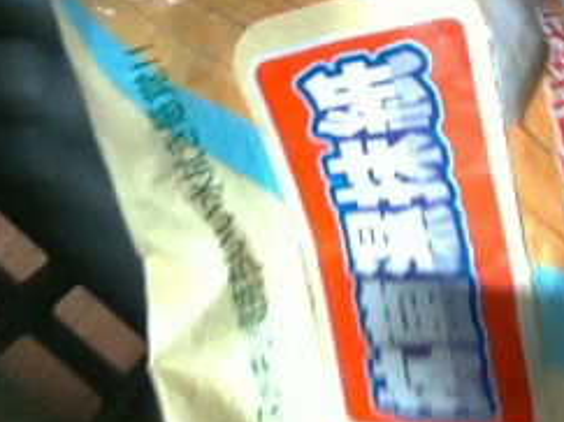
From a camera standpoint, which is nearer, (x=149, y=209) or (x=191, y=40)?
(x=191, y=40)

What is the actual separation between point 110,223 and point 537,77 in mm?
126

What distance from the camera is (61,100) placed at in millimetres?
210

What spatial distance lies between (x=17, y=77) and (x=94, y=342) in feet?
0.24

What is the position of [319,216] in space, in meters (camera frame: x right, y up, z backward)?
(0.008, -0.001, -0.156)

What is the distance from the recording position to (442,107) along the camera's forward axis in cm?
13.7

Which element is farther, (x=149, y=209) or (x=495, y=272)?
(x=149, y=209)

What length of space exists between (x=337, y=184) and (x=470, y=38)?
0.129 ft

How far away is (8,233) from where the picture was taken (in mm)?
206

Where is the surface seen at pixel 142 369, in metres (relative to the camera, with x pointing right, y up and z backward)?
(-0.036, -0.041, -0.201)

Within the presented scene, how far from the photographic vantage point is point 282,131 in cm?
15.1

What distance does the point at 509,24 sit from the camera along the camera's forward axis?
0.427ft

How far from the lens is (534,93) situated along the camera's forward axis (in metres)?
0.13

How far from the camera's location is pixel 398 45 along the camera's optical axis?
136 millimetres

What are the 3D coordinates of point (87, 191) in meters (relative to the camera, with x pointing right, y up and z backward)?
(-0.054, 0.006, -0.214)

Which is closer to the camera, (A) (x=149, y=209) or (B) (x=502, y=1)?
(B) (x=502, y=1)

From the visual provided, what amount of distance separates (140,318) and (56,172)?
0.154 feet

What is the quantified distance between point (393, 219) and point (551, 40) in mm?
45

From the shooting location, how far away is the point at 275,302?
0.17 metres

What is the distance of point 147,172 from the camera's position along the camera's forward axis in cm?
16.0
